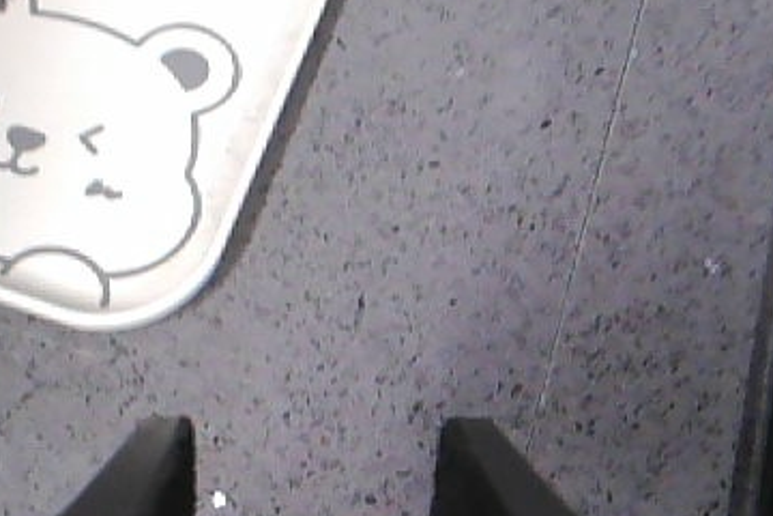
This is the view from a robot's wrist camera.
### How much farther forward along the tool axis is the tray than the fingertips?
approx. 20.3cm

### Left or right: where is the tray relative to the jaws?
left

